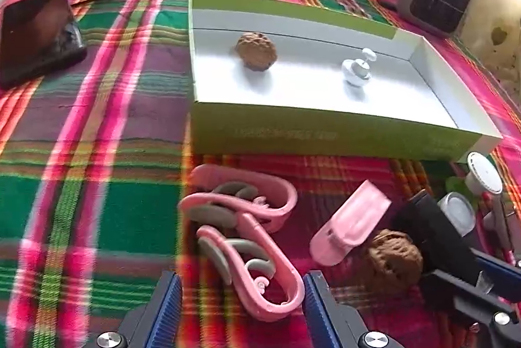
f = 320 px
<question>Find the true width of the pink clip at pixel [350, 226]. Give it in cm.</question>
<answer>Looks like 1.8 centimetres.</answer>
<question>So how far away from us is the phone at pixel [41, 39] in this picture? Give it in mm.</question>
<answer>194 millimetres from the camera.</answer>
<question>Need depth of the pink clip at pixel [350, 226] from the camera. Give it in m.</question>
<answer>0.128 metres from the camera.</answer>
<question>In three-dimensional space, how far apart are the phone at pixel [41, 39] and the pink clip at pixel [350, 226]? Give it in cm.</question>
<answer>Best guess: 26.1 centimetres.</answer>
